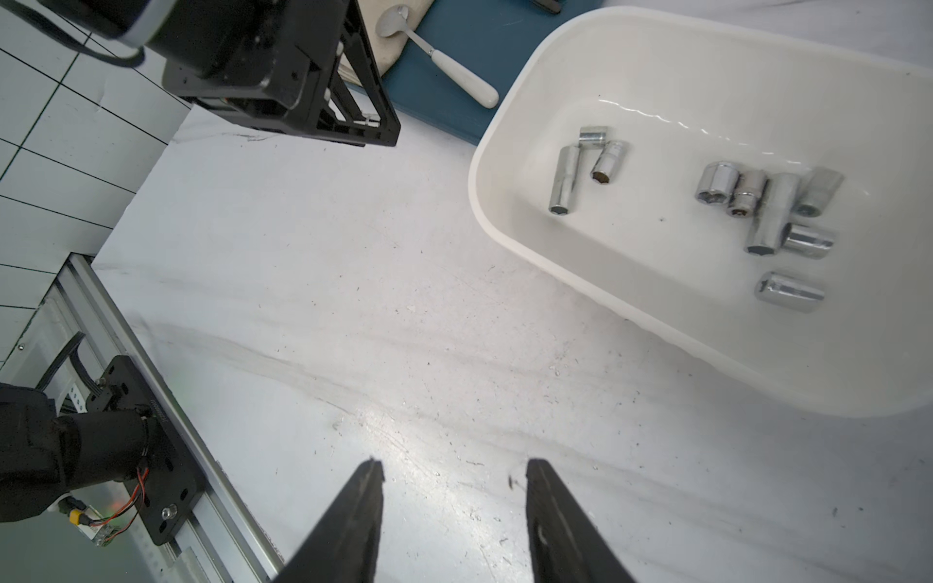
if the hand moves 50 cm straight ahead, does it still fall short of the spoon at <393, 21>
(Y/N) N
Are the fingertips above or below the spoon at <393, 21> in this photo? below
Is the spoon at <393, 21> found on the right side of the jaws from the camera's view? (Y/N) N
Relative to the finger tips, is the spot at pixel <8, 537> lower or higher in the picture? lower
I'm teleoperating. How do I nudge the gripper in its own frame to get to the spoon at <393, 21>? left by 6.9 cm, up by 17.2 cm, forward by 36.0 cm
